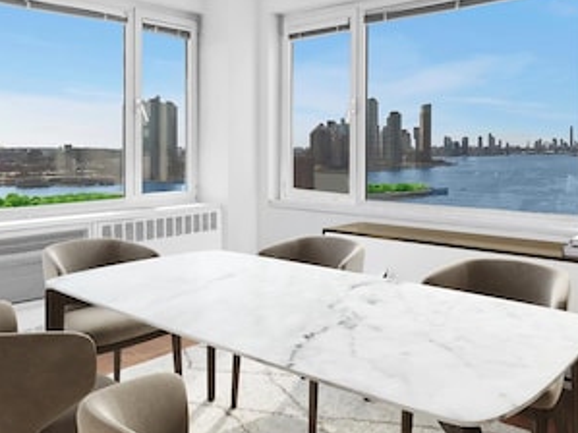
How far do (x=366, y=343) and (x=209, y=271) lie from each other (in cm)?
100

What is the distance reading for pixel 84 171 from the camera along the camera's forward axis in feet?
13.8

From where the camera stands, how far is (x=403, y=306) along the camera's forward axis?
6.59 feet

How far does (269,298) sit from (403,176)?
2.39 metres

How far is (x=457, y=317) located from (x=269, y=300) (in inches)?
24.2

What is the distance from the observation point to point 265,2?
470cm

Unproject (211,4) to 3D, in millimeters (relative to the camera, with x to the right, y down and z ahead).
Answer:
(-620, -1704, 4646)

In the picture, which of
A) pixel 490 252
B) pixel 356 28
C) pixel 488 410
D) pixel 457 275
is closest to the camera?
pixel 488 410

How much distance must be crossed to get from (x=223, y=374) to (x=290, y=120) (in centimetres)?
217

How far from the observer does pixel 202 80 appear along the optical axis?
15.8ft

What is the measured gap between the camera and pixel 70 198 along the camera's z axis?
4.14 metres

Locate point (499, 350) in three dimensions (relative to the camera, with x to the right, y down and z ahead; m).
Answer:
(0.55, 0.34, 1.60)

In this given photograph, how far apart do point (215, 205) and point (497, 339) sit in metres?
3.21

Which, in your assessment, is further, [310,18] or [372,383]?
[310,18]

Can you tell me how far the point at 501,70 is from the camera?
3707 mm

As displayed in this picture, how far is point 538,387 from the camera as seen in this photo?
1.37m

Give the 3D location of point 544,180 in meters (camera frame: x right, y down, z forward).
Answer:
(1.52, -0.22, 3.56)

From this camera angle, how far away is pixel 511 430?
290 centimetres

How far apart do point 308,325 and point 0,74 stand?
2966 mm

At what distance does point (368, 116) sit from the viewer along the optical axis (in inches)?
174

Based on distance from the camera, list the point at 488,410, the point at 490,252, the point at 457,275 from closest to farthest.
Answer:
the point at 488,410 → the point at 457,275 → the point at 490,252

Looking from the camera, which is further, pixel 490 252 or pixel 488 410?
pixel 490 252

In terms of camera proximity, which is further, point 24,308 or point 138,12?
point 138,12
